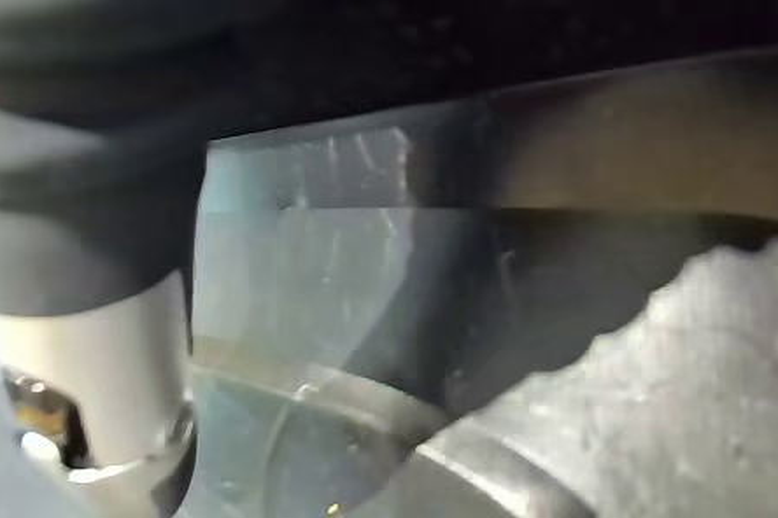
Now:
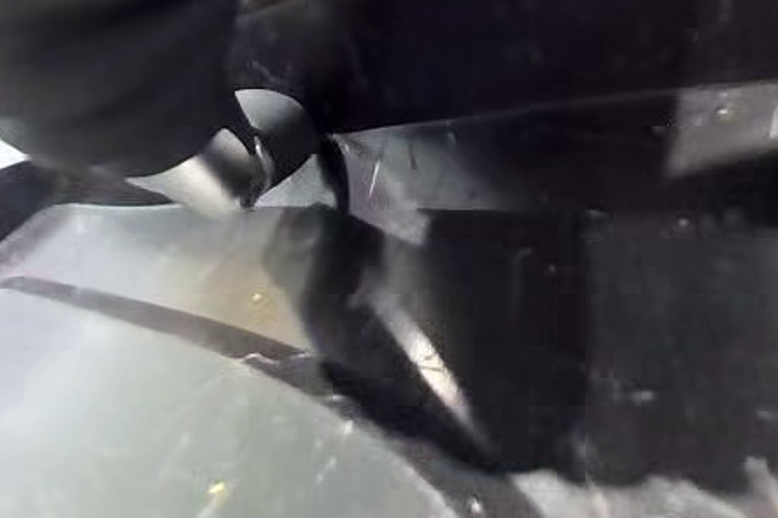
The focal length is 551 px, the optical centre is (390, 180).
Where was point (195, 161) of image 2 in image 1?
moved
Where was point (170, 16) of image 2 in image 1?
on the gripper
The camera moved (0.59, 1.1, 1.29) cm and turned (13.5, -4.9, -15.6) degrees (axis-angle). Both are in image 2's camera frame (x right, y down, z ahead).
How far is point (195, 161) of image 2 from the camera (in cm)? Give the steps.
Match in image 1: it moved, so can't triangulate
Estimated depth ~ 11.9 cm
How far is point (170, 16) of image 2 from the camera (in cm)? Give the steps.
Match in image 1: it moves with the camera, so can't triangulate
Estimated depth ~ 8.2 cm
